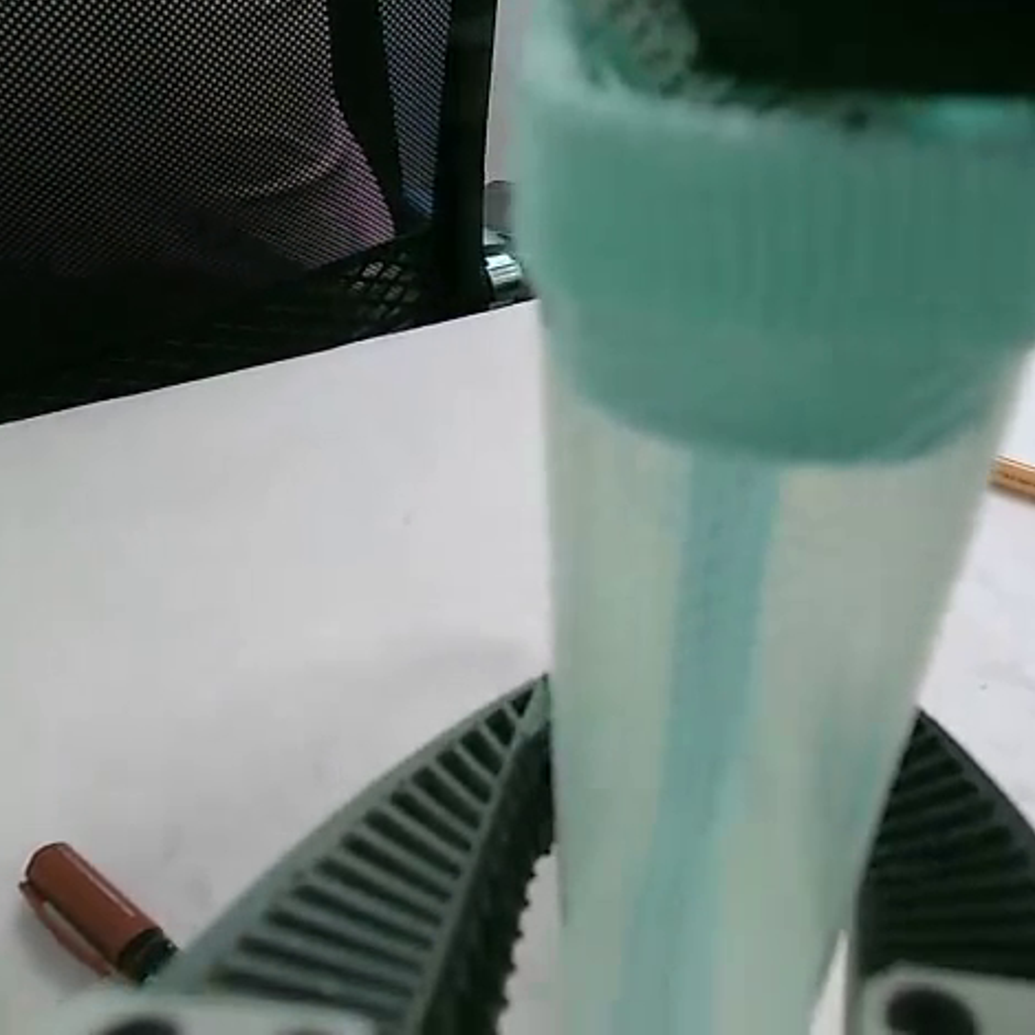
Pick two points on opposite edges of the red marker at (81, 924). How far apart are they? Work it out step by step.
Physical span ≈ 1.7 cm
Endpoints: (63, 944), (117, 889)
Span in pixels = √((117 − 63)² + (944 − 889)²) = 77 px
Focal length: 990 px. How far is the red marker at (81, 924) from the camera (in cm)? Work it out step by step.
Distance from the camera = focal length × physical span ÷ span in pixels = 990 × 1.7 ÷ 77 = 21.9 cm
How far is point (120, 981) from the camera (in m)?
0.216
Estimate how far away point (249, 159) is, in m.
0.617
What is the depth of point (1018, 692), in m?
0.299
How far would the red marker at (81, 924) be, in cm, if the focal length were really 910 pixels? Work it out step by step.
Distance from the camera = focal length × physical span ÷ span in pixels = 910 × 1.7 ÷ 77 = 20.1 cm
